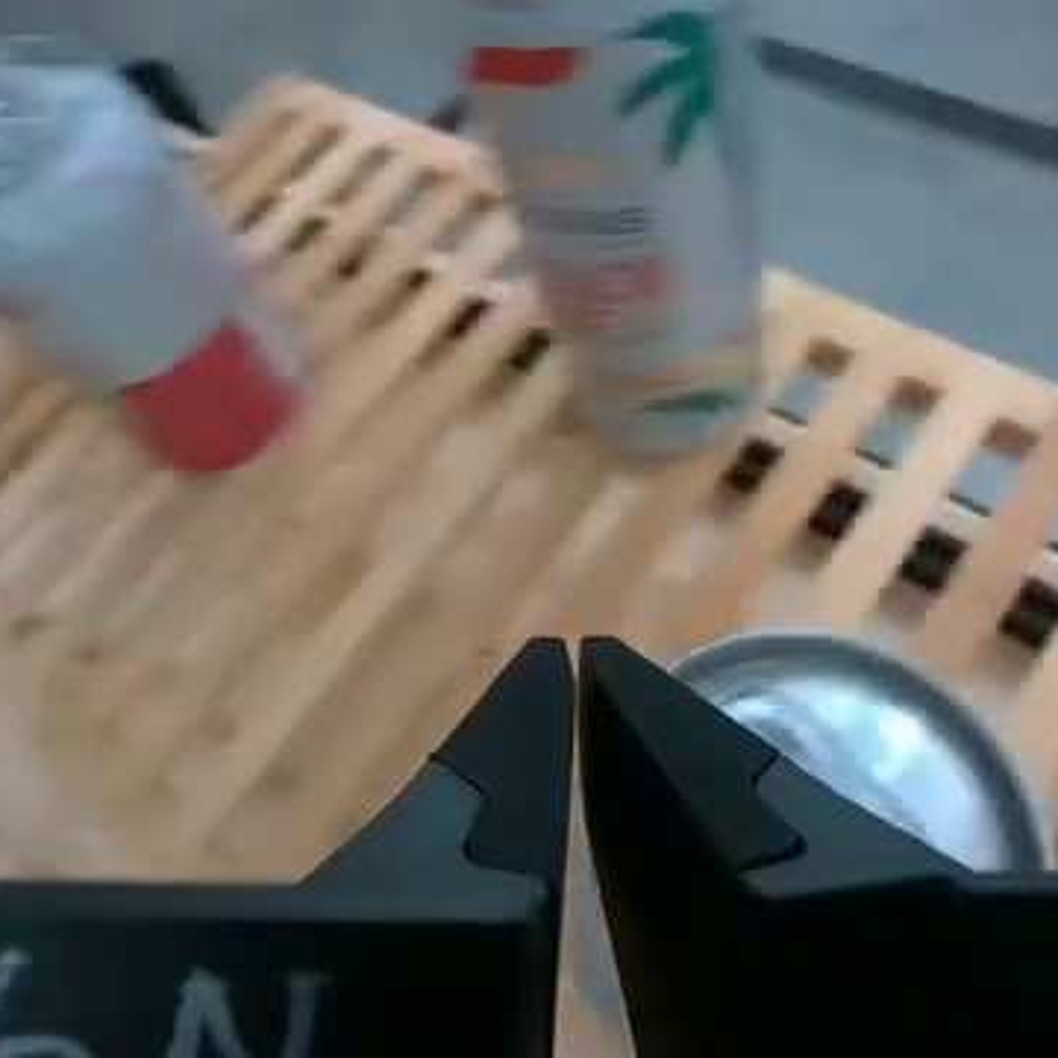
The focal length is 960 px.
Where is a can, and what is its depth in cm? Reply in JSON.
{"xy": [27, 166], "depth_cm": 21.0}
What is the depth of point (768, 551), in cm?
25.7
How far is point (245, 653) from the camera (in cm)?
28.2
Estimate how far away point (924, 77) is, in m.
1.613
